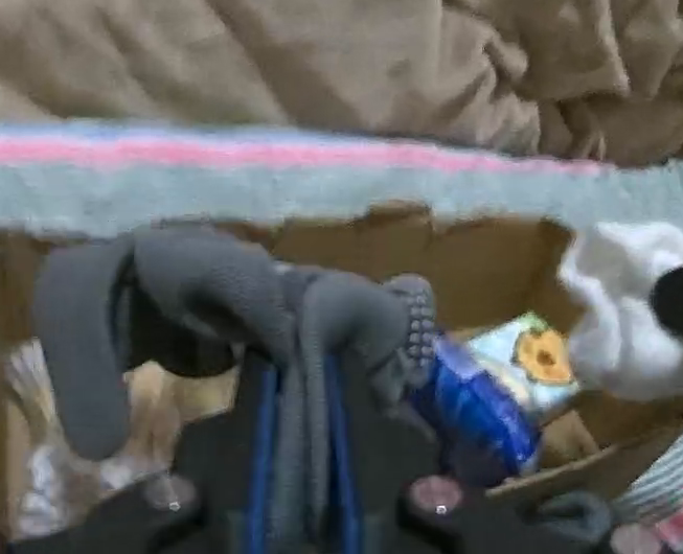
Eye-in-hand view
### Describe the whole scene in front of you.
A gripper with dark jaws and blue strips is at a soft grey fabric item above an open cardboard box. In and around the box are a shiny blue packet, a light packet with an orange picture, some clear crinkly plastic and a white crumpled item. Behind the box are a pale blue-green cloth with a pink stripe and a rumpled tan fabric.

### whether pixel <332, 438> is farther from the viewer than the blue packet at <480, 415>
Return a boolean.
False

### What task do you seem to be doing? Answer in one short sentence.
I seem to be moving a soft grey fabric item into or out of a cardboard box.

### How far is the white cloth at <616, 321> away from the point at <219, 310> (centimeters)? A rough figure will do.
About 11 cm

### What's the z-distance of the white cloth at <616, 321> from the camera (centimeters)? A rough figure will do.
About 17 cm

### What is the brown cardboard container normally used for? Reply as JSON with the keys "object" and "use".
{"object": "cardboard box", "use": "holding, storing or shipping things"}

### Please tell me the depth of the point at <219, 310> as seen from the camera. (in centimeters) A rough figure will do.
About 12 cm

